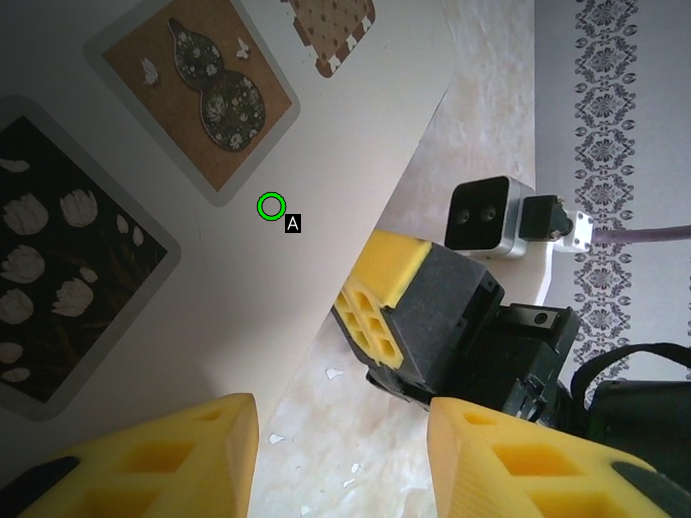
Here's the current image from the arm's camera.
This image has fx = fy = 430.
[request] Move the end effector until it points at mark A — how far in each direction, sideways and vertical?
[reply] 0.018 m left, 0.038 m up
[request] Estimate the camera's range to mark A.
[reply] 0.106 m
